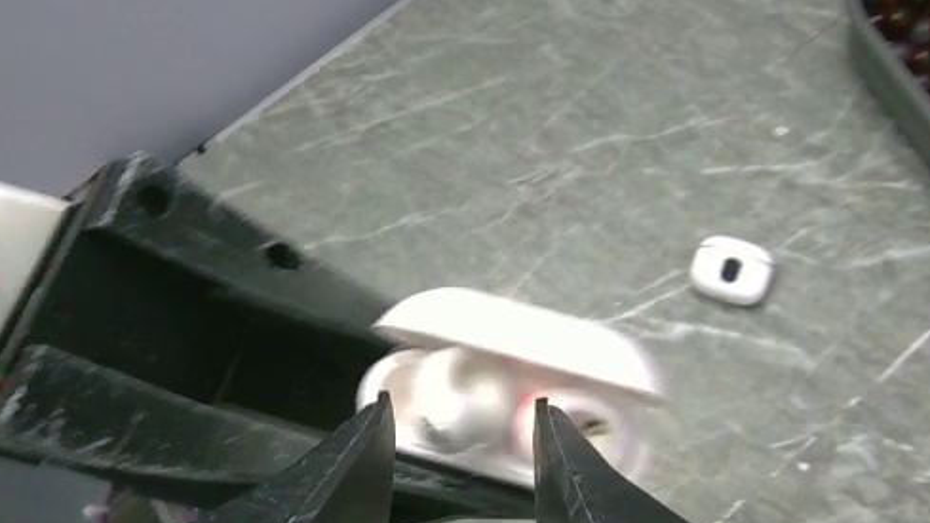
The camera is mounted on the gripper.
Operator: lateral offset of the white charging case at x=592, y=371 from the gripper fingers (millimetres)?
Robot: 28 millimetres to the right
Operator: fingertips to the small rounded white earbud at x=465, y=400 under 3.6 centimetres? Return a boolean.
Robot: true
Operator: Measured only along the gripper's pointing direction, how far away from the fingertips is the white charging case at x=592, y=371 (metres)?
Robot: 0.013 metres
